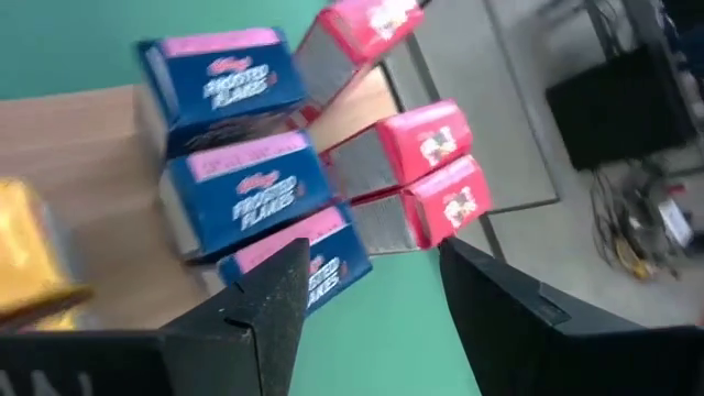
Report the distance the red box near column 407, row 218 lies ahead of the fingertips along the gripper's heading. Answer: Around 98 mm
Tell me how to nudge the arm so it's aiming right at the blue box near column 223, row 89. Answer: 67 mm left, 44 mm up
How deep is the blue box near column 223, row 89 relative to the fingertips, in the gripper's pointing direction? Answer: Around 73 mm
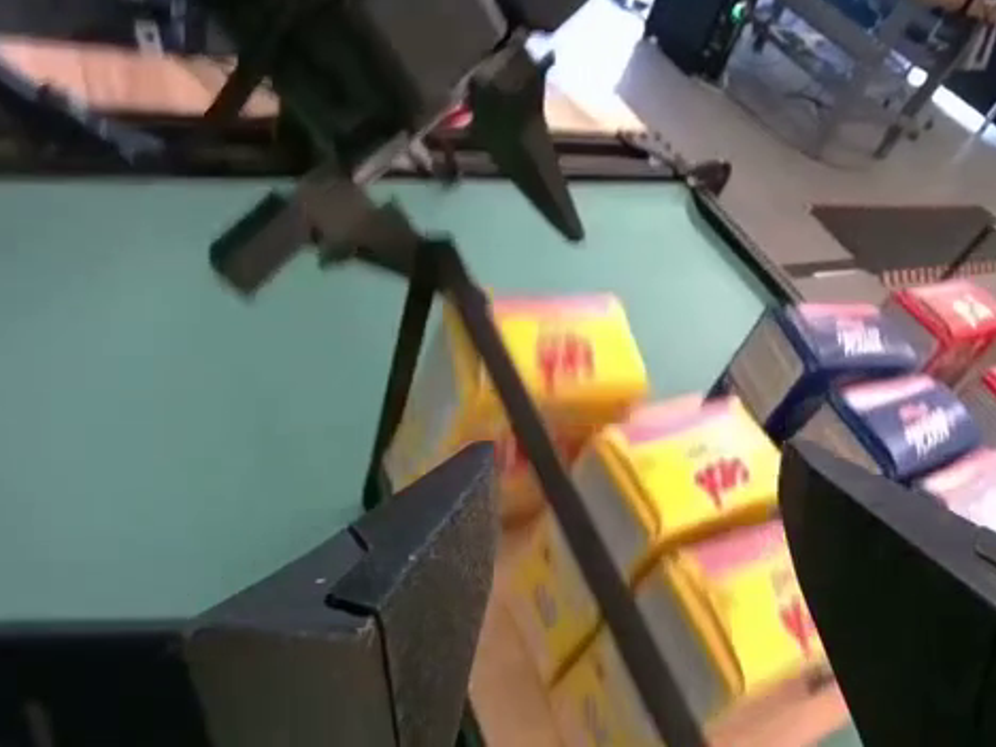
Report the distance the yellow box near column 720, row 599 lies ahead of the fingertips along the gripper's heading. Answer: Around 64 mm
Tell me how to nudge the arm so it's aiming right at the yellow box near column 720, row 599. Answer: 26 mm right, 77 mm down
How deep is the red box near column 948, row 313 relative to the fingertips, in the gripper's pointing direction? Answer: Around 264 mm
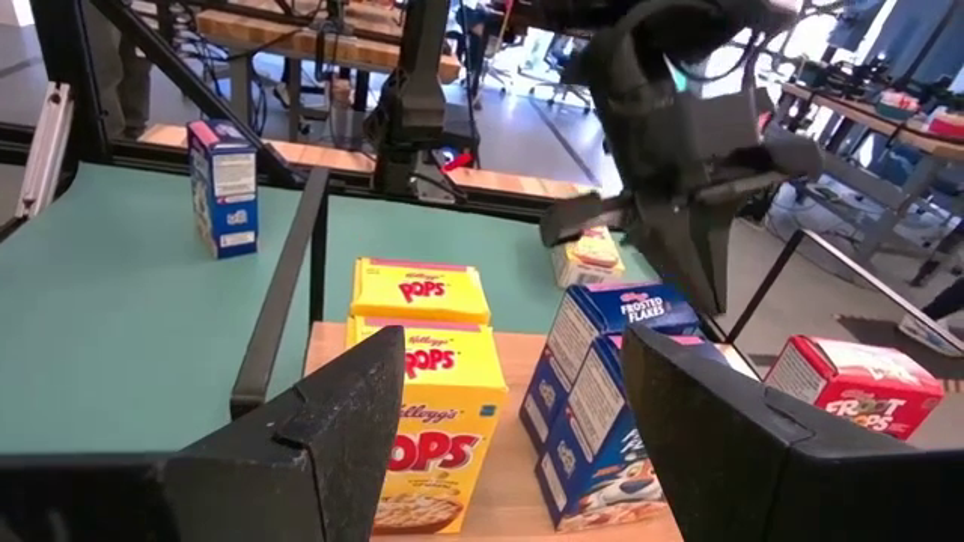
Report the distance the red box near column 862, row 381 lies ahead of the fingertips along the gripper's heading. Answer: Around 138 mm
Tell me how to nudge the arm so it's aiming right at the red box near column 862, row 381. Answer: 204 mm right, 100 mm down
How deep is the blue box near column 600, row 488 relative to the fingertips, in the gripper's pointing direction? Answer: Around 116 mm
